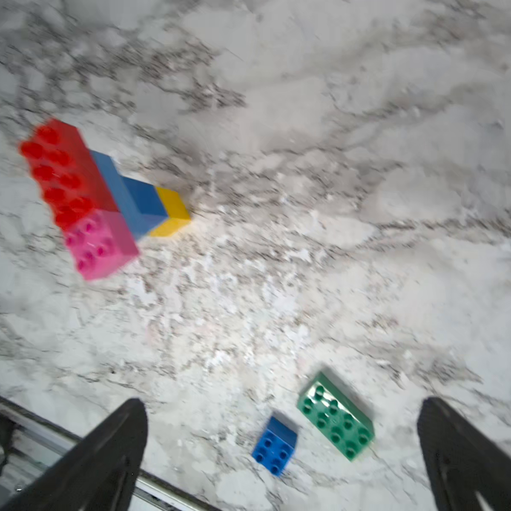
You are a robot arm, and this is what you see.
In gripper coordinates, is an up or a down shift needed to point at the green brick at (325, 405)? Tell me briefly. The gripper should go down.
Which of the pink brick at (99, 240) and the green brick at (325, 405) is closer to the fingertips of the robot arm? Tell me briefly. I'd say the pink brick.
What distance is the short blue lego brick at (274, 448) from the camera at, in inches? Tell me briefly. I'd say 10.2 inches.
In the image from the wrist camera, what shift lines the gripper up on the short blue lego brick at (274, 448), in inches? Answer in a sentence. The offset is 0.1 inches to the left and 6.9 inches down.
